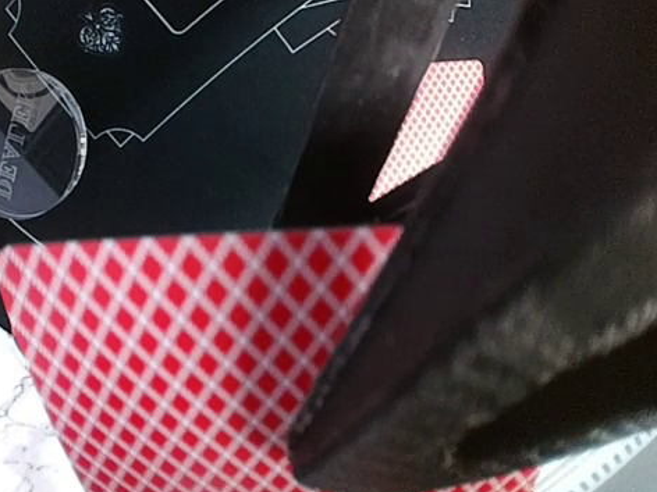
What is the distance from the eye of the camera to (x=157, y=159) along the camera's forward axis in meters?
0.169

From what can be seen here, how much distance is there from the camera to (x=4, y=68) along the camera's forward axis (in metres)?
0.147

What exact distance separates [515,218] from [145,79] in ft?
0.543

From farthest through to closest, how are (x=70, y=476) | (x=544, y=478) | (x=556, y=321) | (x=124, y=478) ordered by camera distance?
(x=544, y=478) → (x=70, y=476) → (x=124, y=478) → (x=556, y=321)

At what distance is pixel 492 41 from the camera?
17.0cm

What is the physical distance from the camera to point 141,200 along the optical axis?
0.569 feet

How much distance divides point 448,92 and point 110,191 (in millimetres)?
139

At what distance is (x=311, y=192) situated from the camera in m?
0.068

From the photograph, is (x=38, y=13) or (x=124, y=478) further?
(x=38, y=13)

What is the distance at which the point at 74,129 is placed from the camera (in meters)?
0.153

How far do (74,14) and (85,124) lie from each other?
44mm

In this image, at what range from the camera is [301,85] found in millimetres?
167

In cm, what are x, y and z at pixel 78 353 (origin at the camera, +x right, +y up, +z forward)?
(-2.7, -1.2, 4.6)

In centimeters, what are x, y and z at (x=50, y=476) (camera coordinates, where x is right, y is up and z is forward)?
(-16.1, -13.7, 22.0)

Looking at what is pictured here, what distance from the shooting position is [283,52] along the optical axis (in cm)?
16.2

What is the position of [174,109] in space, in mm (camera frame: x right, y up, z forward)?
(-57, 51, 164)

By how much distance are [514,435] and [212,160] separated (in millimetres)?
154

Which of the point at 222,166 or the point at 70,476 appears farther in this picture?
the point at 70,476

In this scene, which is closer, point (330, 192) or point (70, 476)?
point (330, 192)

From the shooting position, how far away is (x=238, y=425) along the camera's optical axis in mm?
50

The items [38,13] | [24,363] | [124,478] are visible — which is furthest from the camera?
[24,363]

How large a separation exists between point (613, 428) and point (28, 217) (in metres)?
0.192

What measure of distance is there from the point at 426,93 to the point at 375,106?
0.125 m
